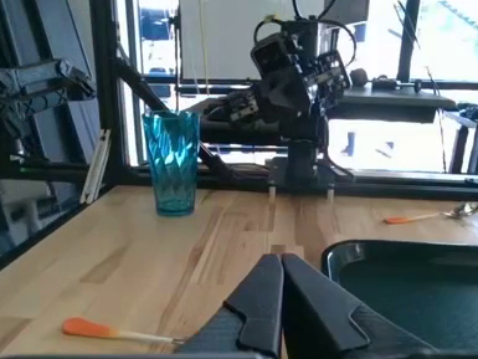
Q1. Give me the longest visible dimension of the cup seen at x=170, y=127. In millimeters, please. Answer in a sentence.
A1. Along its longest axis, the cup seen at x=170, y=127 measures 162 millimeters.

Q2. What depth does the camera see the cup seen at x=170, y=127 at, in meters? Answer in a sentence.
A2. Looking through the camera, the cup seen at x=170, y=127 is about 0.597 meters away.

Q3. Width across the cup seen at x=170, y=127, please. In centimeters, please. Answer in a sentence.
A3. The estimated width of the cup seen at x=170, y=127 is 7.2 centimeters.

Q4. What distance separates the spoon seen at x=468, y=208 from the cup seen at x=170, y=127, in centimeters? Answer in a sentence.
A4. A string stretched from the spoon seen at x=468, y=208 to the cup seen at x=170, y=127 would measure 52.2 centimeters.

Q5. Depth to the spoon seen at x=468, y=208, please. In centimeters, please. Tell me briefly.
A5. The spoon seen at x=468, y=208 sits 69.7 centimeters from the camera.

